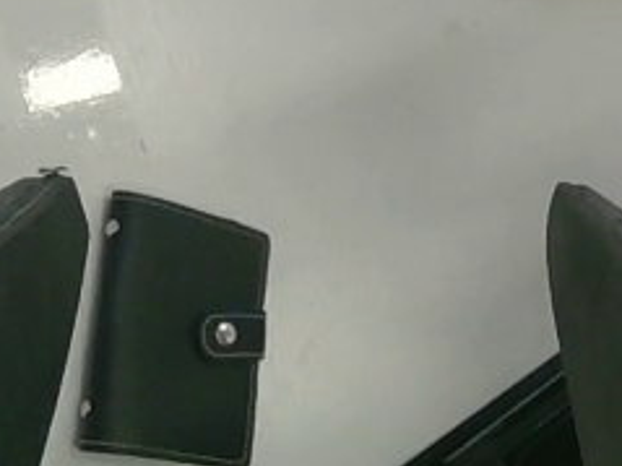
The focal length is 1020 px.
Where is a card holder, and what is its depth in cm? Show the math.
Position in the image: (178, 347)
Opposite edges: (162, 458), (195, 210)
Apparent span = √((195 − 162)² + (458 − 210)²) = 250 px
Actual span ≈ 10.3 cm
Depth = focal length × actual span / apparent span = 1020 × 10.3 / 250 = 42.0 cm
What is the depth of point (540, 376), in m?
0.599
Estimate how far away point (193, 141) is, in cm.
47.6
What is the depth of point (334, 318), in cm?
50.5
